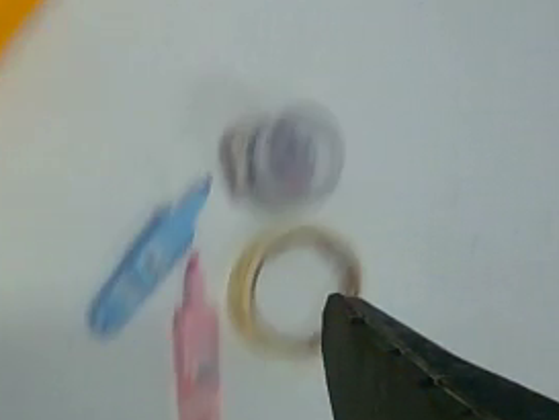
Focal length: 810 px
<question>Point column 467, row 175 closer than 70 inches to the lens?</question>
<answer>Yes.</answer>
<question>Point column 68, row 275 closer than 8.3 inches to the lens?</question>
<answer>No.</answer>
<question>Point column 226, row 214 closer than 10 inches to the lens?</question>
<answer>No.</answer>
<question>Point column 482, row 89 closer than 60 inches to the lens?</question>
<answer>Yes.</answer>
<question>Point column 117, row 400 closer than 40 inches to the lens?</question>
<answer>Yes.</answer>
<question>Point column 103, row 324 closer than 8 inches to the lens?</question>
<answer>No.</answer>
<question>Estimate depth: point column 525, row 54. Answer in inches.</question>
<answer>29.1 inches or so.</answer>
